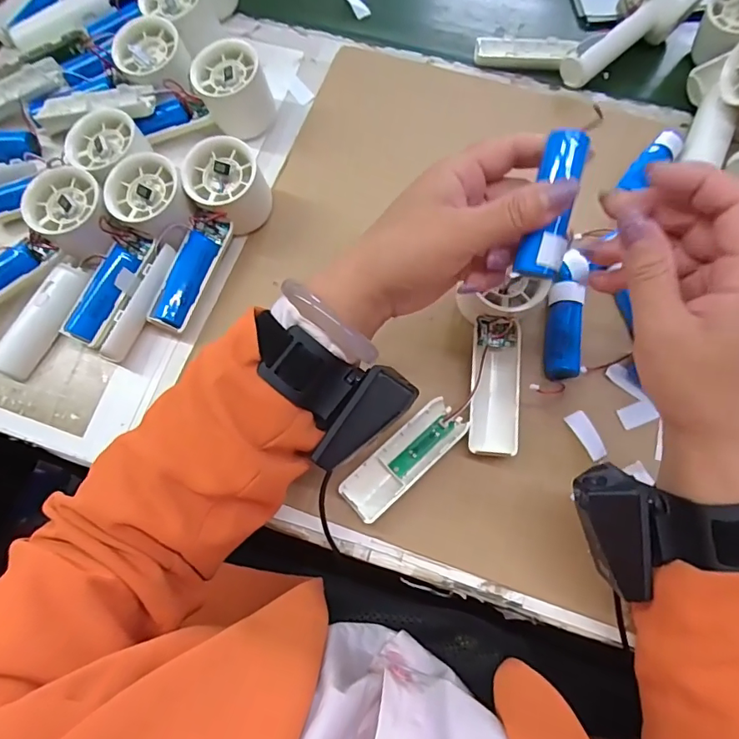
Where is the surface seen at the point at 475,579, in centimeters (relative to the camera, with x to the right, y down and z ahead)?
(7.0, 14.0, 31.9)

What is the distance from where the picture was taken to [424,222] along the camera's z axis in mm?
243

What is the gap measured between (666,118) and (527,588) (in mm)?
419

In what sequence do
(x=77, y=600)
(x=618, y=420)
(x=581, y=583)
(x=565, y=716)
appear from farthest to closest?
(x=618, y=420) → (x=581, y=583) → (x=565, y=716) → (x=77, y=600)

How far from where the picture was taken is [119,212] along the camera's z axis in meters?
0.358

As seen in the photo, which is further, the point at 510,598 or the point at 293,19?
the point at 293,19

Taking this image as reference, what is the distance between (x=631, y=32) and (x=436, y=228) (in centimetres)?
36.1

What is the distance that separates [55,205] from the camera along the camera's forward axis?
0.365m

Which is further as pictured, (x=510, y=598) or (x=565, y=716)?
(x=510, y=598)

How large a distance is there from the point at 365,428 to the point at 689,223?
196 millimetres

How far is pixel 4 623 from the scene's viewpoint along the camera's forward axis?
213 mm

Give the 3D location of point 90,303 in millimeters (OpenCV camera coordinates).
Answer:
(-209, -50, 359)

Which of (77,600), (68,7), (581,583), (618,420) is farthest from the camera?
(68,7)

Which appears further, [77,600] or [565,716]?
[565,716]

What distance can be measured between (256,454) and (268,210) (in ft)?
0.745

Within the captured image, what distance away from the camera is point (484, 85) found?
0.449m

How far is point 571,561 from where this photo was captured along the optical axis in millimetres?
320

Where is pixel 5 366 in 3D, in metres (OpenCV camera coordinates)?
(-0.275, -0.002, 0.363)

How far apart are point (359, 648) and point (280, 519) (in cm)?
9.7

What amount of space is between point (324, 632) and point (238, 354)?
0.179 m

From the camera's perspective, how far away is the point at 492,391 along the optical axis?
343mm

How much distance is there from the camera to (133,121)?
37.6 cm

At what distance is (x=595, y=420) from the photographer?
0.348 m
